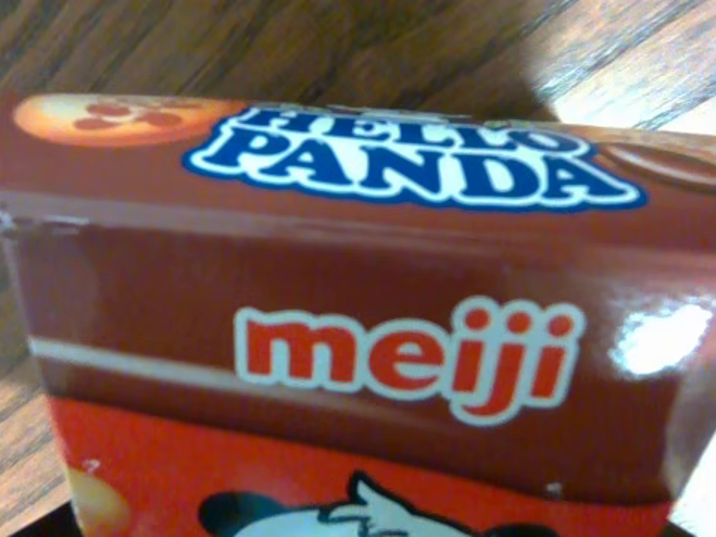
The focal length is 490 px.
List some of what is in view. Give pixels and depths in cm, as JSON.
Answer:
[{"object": "box", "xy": [367, 299], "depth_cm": 4.0}]

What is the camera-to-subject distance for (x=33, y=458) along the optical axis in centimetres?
10.8

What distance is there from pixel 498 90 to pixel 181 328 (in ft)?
0.188

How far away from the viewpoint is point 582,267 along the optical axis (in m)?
0.038

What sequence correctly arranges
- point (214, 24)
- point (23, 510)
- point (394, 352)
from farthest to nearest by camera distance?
1. point (23, 510)
2. point (214, 24)
3. point (394, 352)

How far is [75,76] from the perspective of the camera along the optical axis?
0.235 ft

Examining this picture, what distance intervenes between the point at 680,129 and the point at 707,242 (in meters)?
0.045

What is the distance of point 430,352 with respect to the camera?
4.1 cm

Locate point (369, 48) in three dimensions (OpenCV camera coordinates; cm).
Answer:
(0.2, -3.2, 7.0)

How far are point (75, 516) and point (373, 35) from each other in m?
0.073

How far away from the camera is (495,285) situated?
39mm

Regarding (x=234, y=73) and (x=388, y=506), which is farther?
(x=234, y=73)

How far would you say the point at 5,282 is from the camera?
0.087 meters

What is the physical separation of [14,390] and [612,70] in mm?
125

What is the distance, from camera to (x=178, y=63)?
0.071 meters

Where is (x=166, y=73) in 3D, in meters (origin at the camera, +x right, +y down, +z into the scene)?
(-0.028, -0.029, 0.071)

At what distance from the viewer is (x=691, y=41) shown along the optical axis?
69 mm
